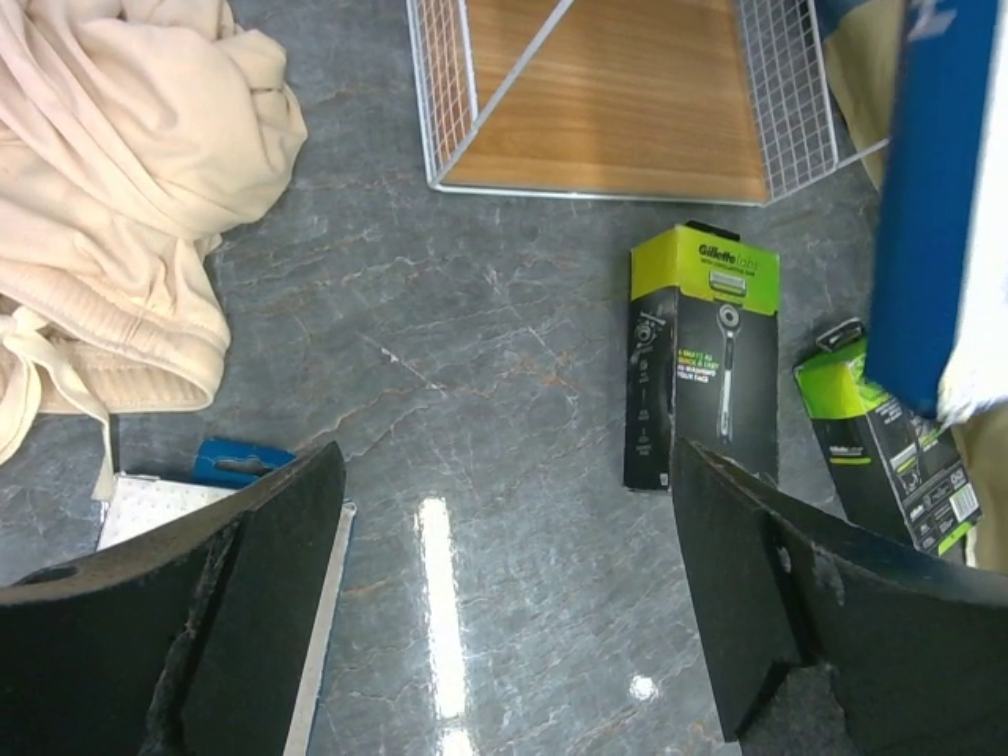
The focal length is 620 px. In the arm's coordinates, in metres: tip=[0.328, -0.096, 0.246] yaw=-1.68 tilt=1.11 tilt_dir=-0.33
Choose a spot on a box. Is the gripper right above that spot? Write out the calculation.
Box: pixel (704, 290)
Where the gripper would land: (348, 479)
Gap right in the picture ≈ 0.228 m
Gap up in the picture ≈ 0.129 m
Picture right, in the arm's axes = (cos(yaw), sin(yaw)) = (cos(-1.68), sin(-1.68)) = (-0.109, -0.994)
Picture up, in the arm's axes = (-sin(yaw), cos(yaw)) = (0.994, -0.109)
Move = gap right * picture right + gap up * picture up = 0.228 * (-0.109, -0.994) + 0.129 * (0.994, -0.109) = (0.103, -0.241) m
Goal = tip + move = (0.328, -0.096) + (0.103, -0.241) = (0.431, -0.337) m
Length of the move = sqrt(0.103^2 + (-0.241)^2) = 0.262 m
Lined up (within 0.02 m)? 0.262 >= 0.02, so no
